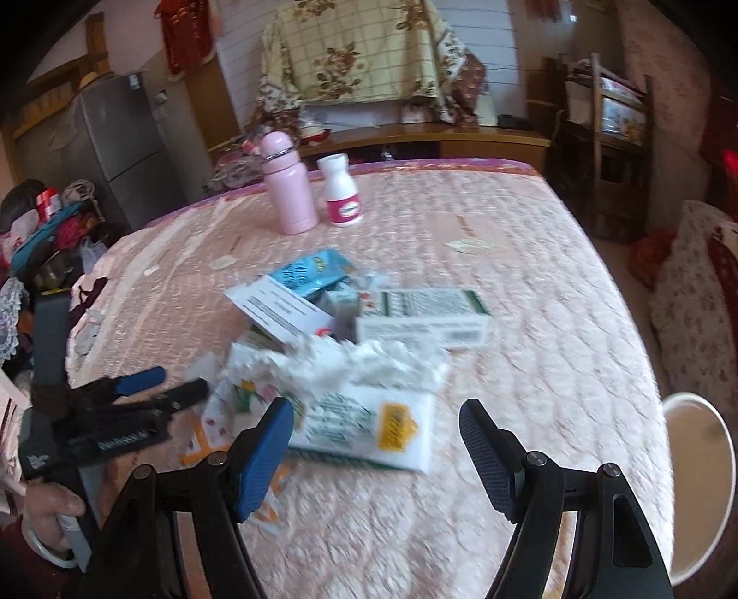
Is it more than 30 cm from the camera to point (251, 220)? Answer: Yes
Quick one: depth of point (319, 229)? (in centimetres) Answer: Roughly 42.4 cm from the viewpoint.
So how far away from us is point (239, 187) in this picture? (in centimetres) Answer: Roughly 129.5 cm.
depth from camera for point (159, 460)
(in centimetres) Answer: The depth is 19.2 cm.
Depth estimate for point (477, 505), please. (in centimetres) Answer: Point (477, 505) sits about 14.5 cm away.
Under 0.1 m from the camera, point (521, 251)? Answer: No
